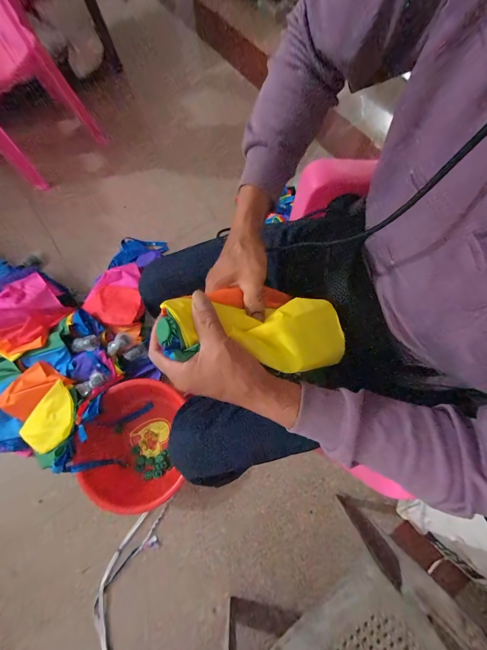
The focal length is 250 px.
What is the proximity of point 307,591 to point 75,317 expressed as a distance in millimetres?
1017

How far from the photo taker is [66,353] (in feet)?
2.52

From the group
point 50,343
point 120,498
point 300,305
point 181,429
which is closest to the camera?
point 300,305

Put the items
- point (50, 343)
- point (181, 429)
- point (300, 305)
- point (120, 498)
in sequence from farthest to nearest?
1. point (50, 343)
2. point (120, 498)
3. point (181, 429)
4. point (300, 305)

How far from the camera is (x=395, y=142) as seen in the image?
25.5 cm

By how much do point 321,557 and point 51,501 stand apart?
79.9cm

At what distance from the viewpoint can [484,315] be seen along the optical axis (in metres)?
0.22

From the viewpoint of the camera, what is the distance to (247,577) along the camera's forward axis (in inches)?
26.93

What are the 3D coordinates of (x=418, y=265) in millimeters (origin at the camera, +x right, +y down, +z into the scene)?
(190, -65, 271)

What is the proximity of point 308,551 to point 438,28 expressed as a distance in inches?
39.23

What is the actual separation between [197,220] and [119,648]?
4.267 feet

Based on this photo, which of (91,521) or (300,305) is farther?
(91,521)

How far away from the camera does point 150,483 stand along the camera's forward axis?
0.72 m

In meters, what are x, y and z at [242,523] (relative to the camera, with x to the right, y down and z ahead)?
(-0.004, 0.574, 0.723)

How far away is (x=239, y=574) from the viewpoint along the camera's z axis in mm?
688

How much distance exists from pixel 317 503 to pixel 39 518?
0.82 meters

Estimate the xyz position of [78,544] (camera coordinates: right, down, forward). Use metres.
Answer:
(-0.474, 0.631, 0.720)

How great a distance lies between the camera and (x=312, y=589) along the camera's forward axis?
66.3 centimetres

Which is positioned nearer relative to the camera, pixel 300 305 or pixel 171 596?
pixel 300 305

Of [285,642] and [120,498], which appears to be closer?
[285,642]

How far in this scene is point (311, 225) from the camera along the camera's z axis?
0.44m

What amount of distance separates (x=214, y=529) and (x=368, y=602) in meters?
0.43

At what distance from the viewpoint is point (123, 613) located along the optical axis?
0.67 m
